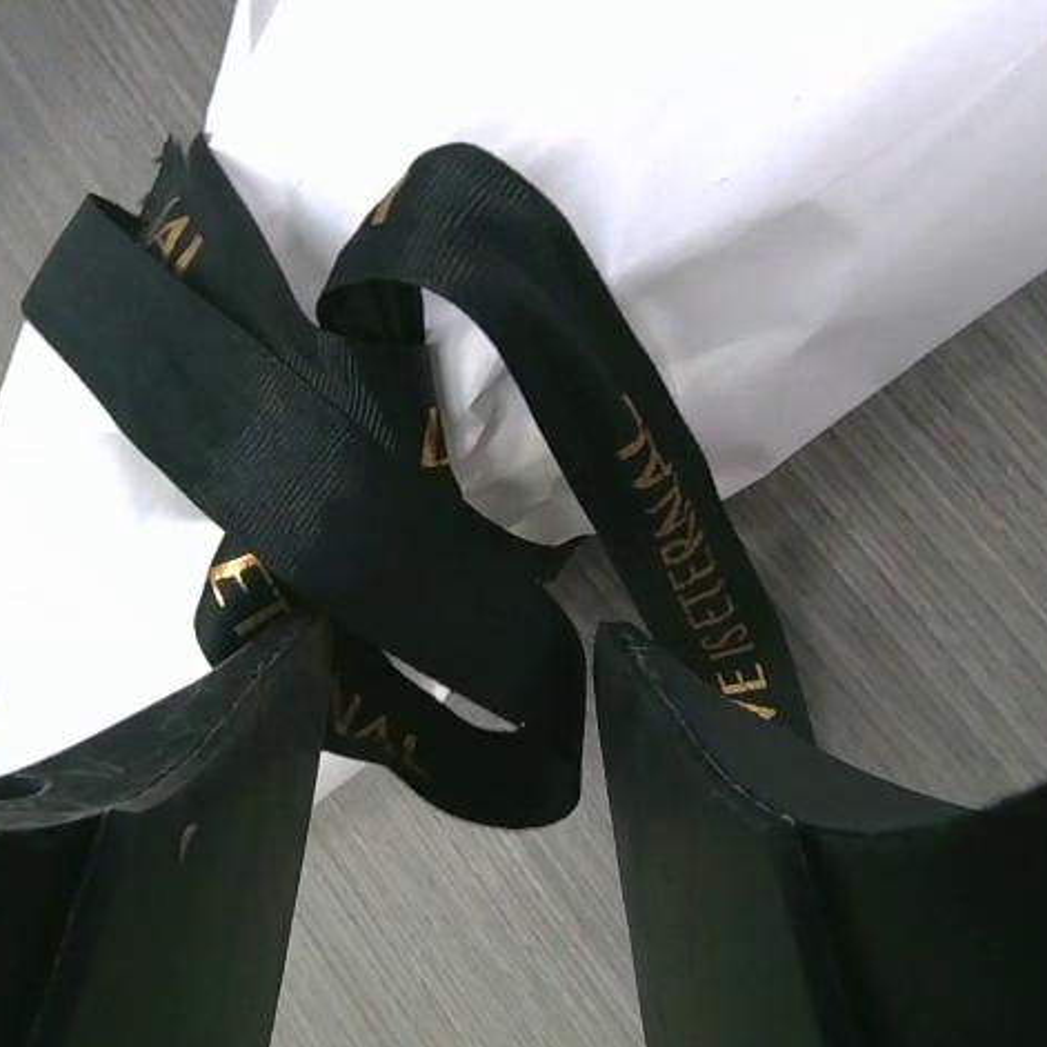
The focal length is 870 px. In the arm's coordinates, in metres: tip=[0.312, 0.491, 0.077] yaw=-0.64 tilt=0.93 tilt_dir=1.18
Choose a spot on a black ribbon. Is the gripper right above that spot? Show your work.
Black ribbon: at (290, 423)
Going straight down, the gripper lands at: (458, 637)
Offset right in the image ~ -0.013 m
Offset up in the image ~ 0.033 m
Image right, in the arm's axes = (cos(yaw), sin(yaw)) = (cos(-0.64), sin(-0.64)) = (0.802, -0.597)
Image up, in the arm's axes = (-sin(yaw), cos(yaw)) = (0.597, 0.802)
Move = offset right * image right + offset up * image up = -0.013 * (0.802, -0.597) + 0.033 * (0.597, 0.802) = (0.009, 0.034) m
Target = tip + move = (0.312, 0.491) + (0.009, 0.034) = (0.321, 0.525) m
Distance to move = sqrt(0.009**2 + 0.034**2) = 0.035 m
Lined up (within 0.02 m)? 0.035 >= 0.02, so no
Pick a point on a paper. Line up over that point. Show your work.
Paper: at (805, 187)
Going straight down, the gripper lands at: (458, 637)
Offset right in the image ~ 0.054 m
Offset up in the image ~ 0.064 m
Image right, in the arm's axes = (cos(yaw), sin(yaw)) = (cos(-0.64), sin(-0.64)) = (0.802, -0.597)
Image up, in the arm's axes = (-sin(yaw), cos(yaw)) = (0.597, 0.802)
Move = offset right * image right + offset up * image up = 0.054 * (0.802, -0.597) + 0.064 * (0.597, 0.802) = (0.082, 0.019) m
Target = tip + move = (0.312, 0.491) + (0.082, 0.019) = (0.394, 0.510) m
Distance to move = sqrt(0.082**2 + 0.019**2) = 0.084 m
Lined up to begin with (within 0.02 m)? 0.084 >= 0.02, so no
